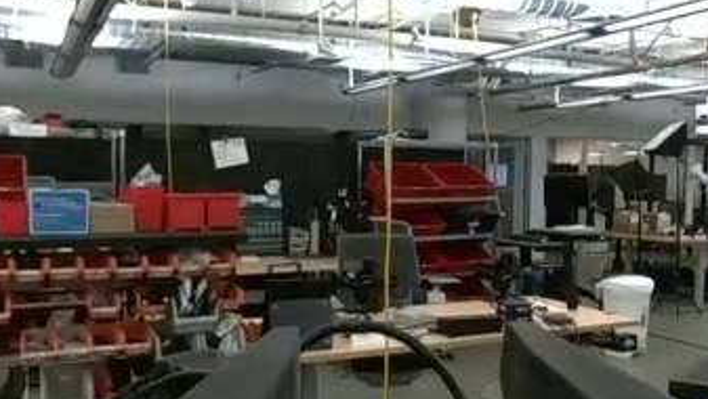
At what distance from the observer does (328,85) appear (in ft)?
18.569

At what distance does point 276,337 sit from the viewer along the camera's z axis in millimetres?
97

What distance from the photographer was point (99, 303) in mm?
2239

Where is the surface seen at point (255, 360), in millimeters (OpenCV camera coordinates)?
(-13, 21, 88)

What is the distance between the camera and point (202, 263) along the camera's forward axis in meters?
2.394

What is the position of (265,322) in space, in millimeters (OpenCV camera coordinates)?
(-336, 469, 2544)

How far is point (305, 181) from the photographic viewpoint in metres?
5.397

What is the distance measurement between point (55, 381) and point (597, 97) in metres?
5.131

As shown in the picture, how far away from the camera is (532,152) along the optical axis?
597.0cm

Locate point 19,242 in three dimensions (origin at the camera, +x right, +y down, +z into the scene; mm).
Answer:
(-1069, 138, 2117)

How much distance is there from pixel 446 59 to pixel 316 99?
3.701 feet

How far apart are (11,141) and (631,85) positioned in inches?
194.26

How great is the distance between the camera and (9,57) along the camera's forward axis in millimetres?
5133

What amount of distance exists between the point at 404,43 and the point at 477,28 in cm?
60.1

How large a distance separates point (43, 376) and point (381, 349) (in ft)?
3.934

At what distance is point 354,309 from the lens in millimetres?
3099

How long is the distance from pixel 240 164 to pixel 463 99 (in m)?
2.022

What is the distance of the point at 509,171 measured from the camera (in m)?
5.933

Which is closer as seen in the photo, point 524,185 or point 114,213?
point 114,213

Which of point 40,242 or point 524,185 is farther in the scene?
point 524,185

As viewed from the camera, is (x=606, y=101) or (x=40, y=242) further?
(x=606, y=101)
